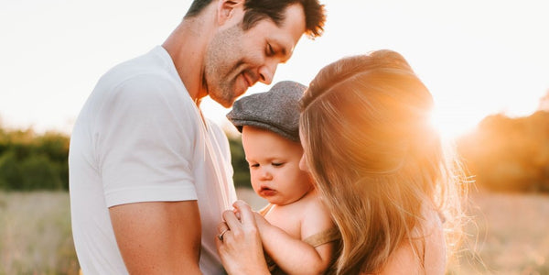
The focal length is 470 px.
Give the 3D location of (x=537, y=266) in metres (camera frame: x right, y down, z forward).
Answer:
(4.71, 2.30, 8.34)

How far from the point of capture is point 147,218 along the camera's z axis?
168 centimetres

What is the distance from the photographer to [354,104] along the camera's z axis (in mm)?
2162

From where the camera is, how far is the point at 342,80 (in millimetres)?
2238

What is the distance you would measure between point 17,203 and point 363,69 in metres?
14.0

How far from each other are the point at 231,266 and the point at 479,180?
70.0ft

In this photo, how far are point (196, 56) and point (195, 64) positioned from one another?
0.14ft

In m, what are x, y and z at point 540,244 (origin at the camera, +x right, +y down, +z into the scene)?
(6.15, 2.47, 10.77)

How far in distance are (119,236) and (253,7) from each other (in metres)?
1.40

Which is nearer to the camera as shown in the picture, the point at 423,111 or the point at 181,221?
the point at 181,221

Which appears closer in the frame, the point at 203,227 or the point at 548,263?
the point at 203,227

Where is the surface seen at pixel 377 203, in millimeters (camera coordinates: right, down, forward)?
(481, 306, 2174)

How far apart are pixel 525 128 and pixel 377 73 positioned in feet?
71.7

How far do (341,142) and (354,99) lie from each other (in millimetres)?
210

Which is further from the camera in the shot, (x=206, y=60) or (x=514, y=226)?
(x=514, y=226)

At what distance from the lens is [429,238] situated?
2117mm

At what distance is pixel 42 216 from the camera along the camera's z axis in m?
11.6

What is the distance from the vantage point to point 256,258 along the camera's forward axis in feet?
7.07

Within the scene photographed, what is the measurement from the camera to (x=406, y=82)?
2.18 metres

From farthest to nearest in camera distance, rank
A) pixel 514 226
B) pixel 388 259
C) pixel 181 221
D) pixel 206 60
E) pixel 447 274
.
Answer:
pixel 514 226 > pixel 447 274 > pixel 206 60 > pixel 388 259 > pixel 181 221

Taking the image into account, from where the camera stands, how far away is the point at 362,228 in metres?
2.16

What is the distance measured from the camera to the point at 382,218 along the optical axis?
2146 millimetres

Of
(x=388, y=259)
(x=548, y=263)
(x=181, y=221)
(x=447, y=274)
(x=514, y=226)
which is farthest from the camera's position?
(x=514, y=226)
